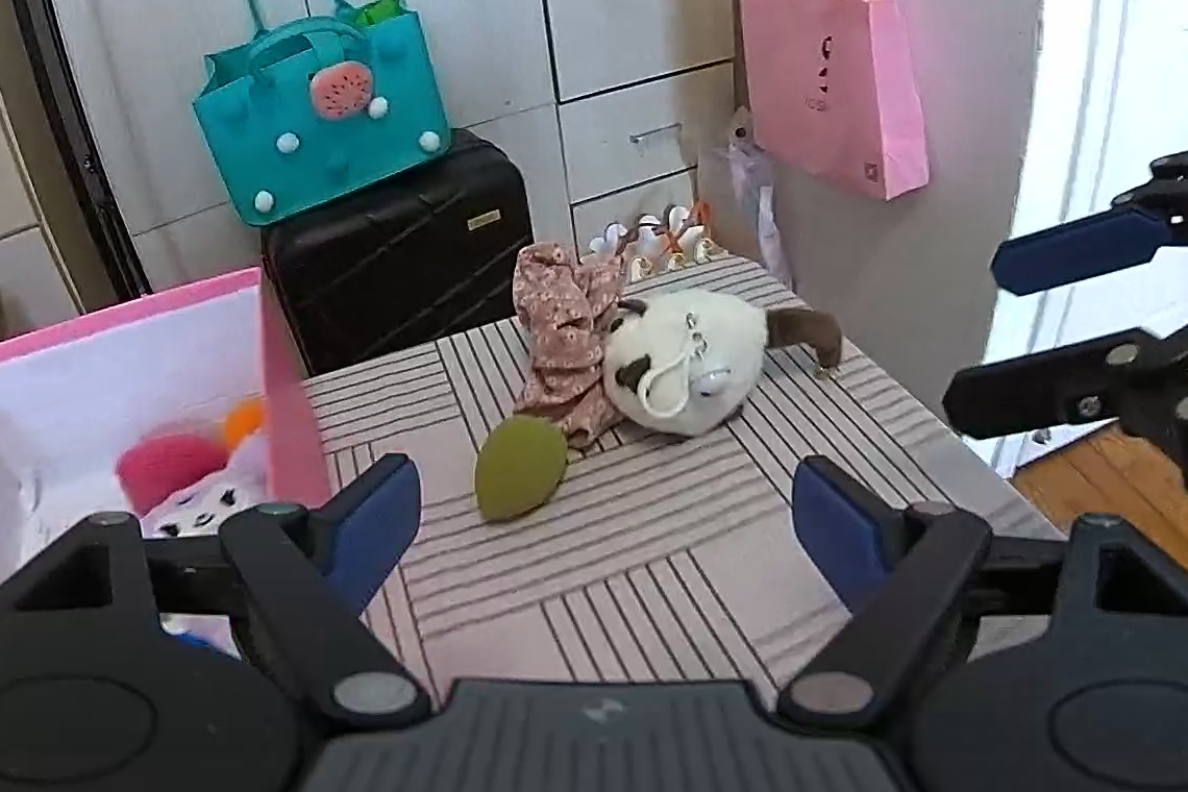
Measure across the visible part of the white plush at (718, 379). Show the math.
True size ≈ 7.0 cm
Opposite edges: (711, 431), (731, 294)
Apparent size = √((731 - 711)² + (431 - 294)²) = 138 px
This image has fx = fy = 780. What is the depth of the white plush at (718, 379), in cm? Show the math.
Distance = focal length · true size / apparent size = 780 · 7.0 / 138 = 39.6 cm
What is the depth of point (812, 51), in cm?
100.8
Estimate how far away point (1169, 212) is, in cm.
17.9
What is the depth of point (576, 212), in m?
1.349
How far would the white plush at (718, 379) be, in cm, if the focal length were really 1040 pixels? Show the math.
Distance = focal length · true size / apparent size = 1040 · 7.0 / 138 = 52.8 cm
